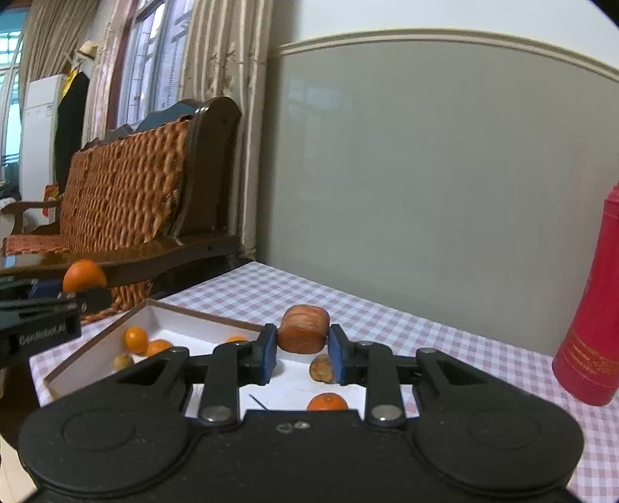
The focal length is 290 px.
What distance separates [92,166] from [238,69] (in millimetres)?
925

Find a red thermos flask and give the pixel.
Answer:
(592, 325)

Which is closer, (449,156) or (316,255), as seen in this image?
(449,156)

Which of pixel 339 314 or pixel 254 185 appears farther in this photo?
pixel 254 185

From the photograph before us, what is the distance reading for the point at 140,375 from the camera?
0.072 meters

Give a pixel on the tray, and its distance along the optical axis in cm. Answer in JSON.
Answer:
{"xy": [97, 341], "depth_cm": 26.8}

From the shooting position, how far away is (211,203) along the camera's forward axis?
2.068ft

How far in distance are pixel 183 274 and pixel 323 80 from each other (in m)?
0.514

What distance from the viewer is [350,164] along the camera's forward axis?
54.9 cm

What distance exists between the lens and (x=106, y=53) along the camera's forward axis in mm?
1130

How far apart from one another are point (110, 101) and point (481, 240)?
79.00 inches

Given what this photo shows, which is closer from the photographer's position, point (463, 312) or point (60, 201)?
point (463, 312)

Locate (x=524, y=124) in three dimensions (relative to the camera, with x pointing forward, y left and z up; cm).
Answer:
(33.7, -37.1, 23.3)

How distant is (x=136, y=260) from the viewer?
1.464ft

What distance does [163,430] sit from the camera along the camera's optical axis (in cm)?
4.6

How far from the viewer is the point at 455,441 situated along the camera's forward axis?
43 millimetres

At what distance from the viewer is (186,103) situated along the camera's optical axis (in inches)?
25.34

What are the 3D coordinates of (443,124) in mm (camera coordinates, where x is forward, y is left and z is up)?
(424, -247, 245)

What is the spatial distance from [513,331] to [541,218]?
212 mm
